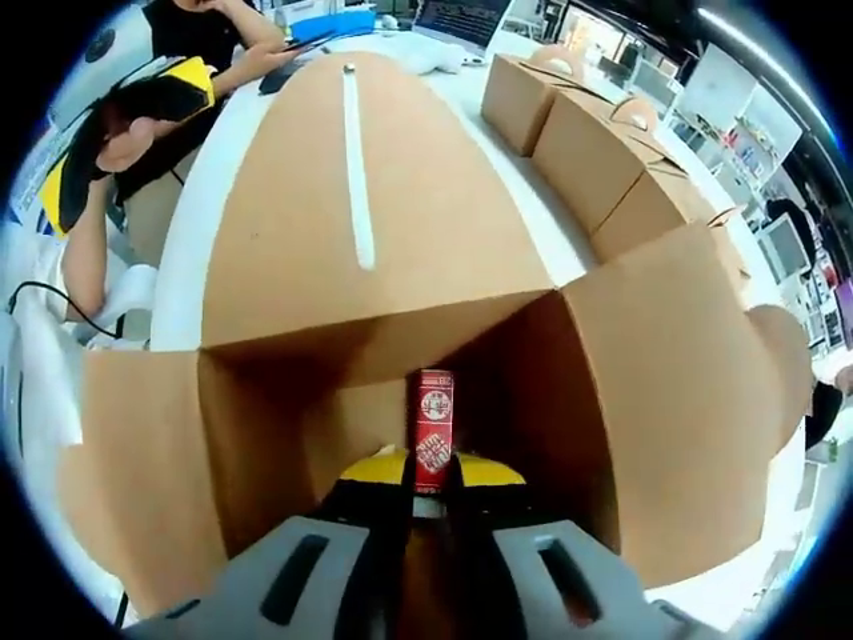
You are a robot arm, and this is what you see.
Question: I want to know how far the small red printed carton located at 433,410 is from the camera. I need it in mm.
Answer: roughly 116 millimeters

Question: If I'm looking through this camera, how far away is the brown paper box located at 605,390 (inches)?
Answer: roughly 2 inches

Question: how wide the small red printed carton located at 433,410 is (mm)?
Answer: roughly 15 millimeters

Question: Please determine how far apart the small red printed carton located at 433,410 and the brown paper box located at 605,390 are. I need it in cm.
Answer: roughly 8 centimeters

